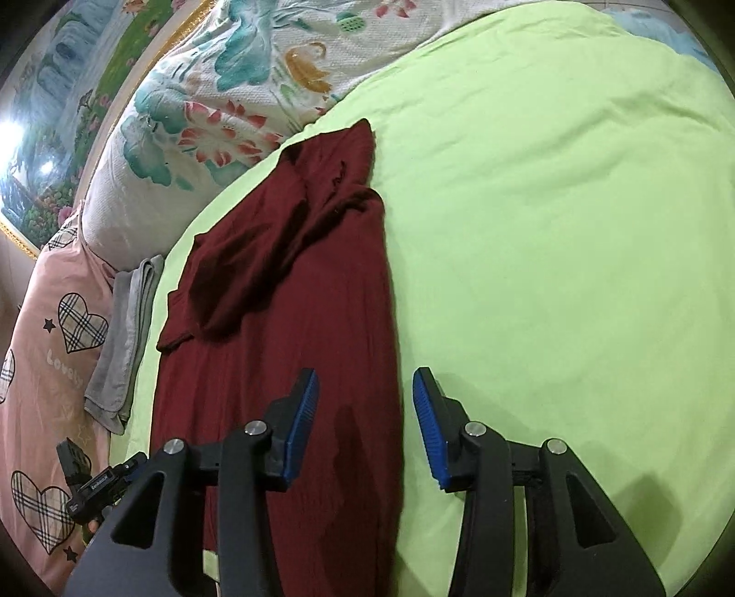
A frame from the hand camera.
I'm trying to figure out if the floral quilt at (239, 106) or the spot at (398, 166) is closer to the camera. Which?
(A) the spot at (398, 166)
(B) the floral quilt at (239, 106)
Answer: A
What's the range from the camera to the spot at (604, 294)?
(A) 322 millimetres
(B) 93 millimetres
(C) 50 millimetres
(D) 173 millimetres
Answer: B
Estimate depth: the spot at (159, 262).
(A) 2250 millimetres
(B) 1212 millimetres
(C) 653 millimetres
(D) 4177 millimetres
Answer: C
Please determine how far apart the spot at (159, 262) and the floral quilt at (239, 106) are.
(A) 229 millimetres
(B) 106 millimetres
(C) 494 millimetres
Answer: C
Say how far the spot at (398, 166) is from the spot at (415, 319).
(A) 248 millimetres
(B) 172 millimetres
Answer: B
